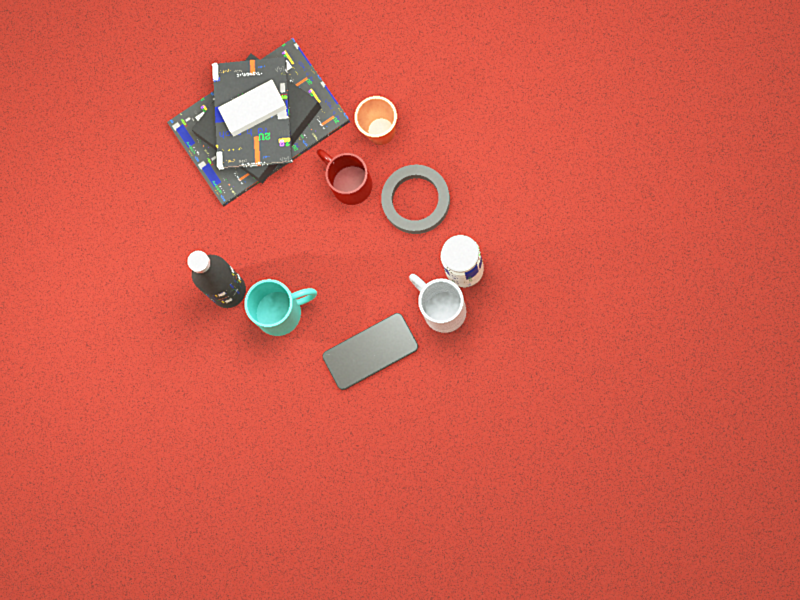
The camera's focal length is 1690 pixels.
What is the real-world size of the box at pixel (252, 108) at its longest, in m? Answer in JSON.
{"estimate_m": 0.1}
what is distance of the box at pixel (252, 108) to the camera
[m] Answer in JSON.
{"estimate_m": 2.7}
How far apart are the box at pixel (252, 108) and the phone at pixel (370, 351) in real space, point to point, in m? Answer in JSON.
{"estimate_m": 0.4}
